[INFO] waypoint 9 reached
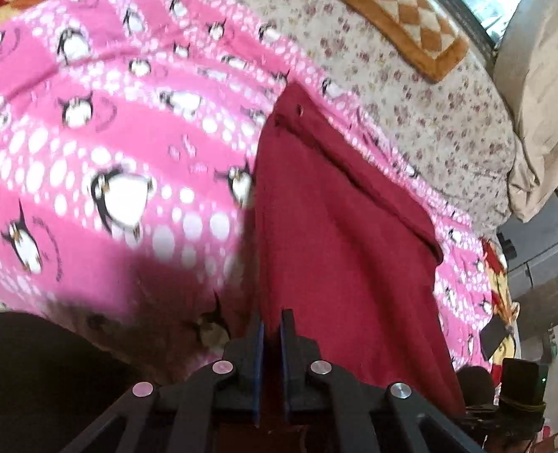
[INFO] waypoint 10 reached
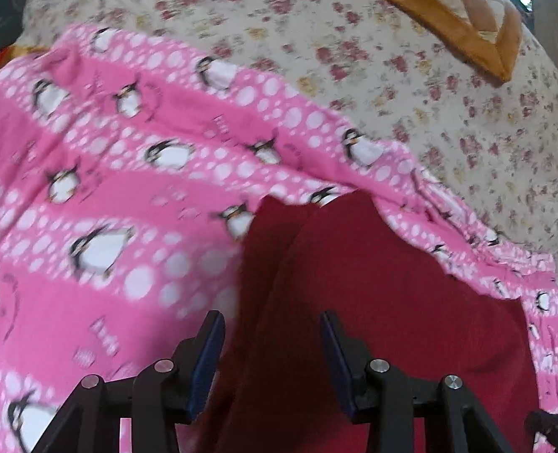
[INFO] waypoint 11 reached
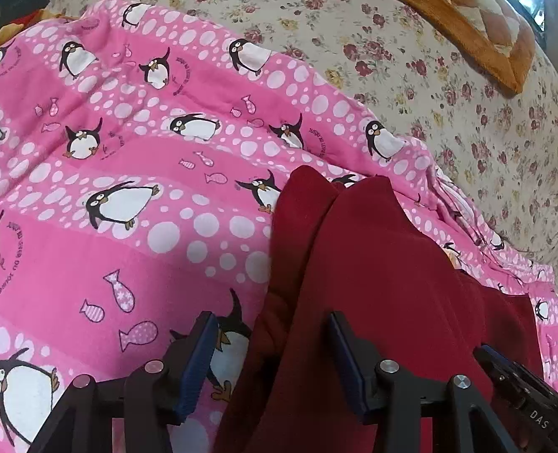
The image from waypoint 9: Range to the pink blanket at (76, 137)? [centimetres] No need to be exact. 16
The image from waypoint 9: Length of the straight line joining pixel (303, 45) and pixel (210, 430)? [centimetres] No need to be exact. 66
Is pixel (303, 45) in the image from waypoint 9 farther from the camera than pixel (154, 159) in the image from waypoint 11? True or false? True
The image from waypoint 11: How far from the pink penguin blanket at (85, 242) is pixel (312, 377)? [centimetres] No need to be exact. 14
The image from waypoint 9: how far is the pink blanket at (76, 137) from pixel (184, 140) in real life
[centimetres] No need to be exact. 10
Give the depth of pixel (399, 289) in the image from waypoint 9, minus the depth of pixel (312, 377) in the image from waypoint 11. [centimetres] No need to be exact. 16
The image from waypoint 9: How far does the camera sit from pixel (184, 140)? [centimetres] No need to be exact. 23
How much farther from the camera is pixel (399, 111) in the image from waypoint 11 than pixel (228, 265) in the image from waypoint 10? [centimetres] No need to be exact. 12
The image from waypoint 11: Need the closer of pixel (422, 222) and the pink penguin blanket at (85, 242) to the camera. pink penguin blanket at (85, 242)
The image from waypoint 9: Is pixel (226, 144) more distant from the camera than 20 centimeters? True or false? True
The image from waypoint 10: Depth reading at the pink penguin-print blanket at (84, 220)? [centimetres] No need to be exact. 17
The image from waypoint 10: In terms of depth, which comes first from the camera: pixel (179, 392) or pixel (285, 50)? pixel (179, 392)
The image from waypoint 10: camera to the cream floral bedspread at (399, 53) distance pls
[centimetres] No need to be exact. 28
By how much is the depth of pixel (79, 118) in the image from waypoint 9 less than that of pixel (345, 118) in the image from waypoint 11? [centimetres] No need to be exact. 11
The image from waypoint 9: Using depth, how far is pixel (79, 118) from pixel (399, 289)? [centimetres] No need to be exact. 37
